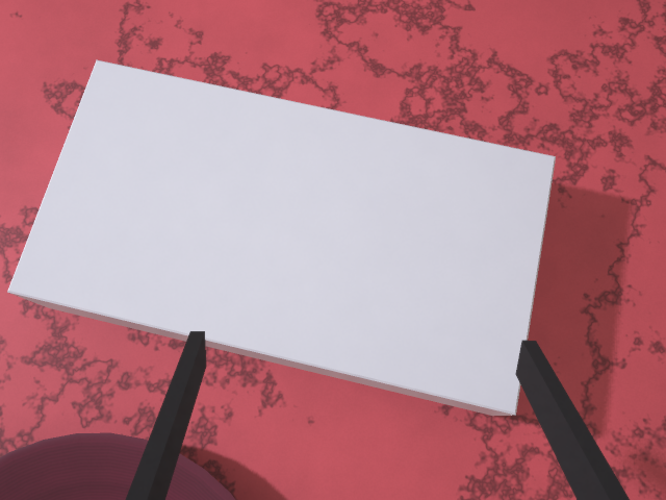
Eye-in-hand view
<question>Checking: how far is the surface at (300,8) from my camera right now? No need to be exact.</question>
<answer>about 13 inches</answer>
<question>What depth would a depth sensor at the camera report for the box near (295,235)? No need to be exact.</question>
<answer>about 10 inches</answer>
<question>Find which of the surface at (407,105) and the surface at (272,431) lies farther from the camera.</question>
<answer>the surface at (407,105)</answer>
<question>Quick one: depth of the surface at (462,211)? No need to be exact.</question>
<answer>about 10 inches</answer>
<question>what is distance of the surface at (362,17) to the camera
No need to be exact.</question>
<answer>about 13 inches</answer>
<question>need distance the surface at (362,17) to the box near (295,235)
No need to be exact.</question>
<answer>about 6 inches</answer>
